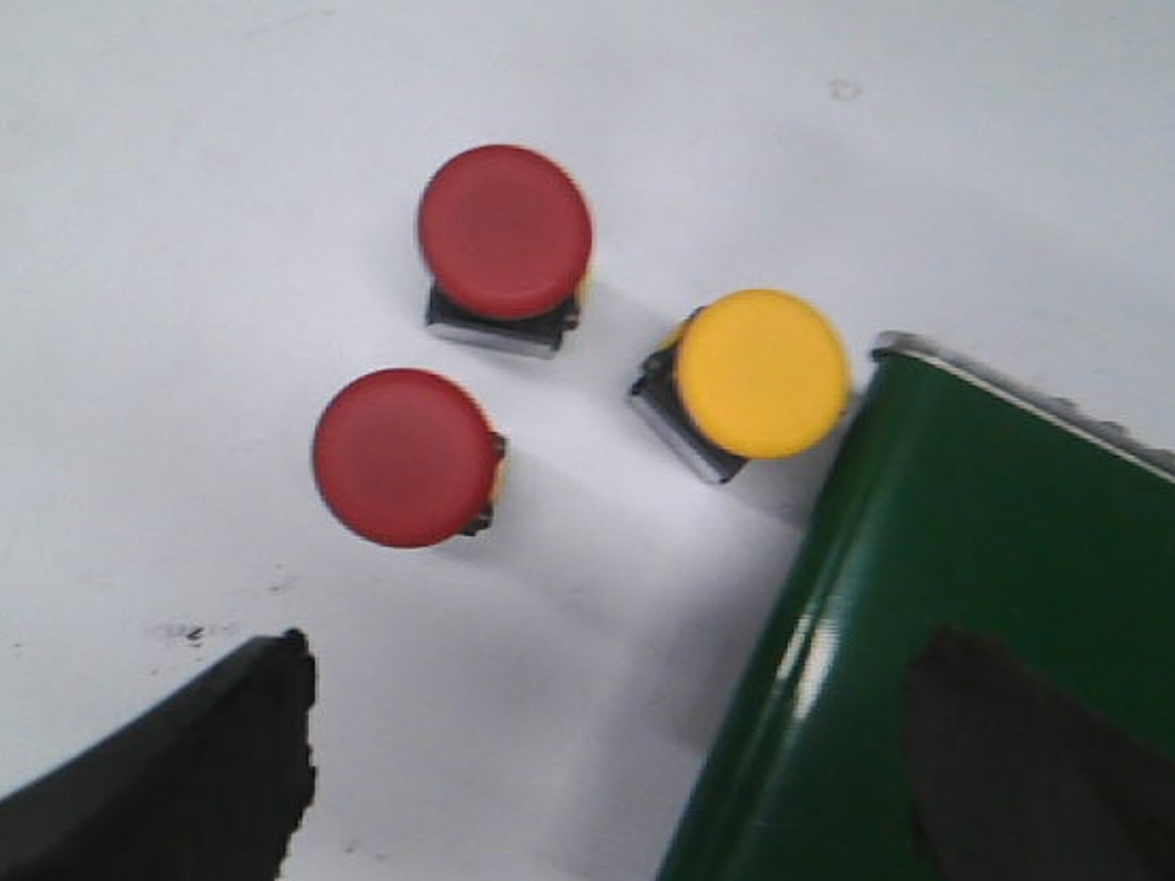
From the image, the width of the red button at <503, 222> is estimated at 0.037 m.
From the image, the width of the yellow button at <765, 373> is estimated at 0.038 m.
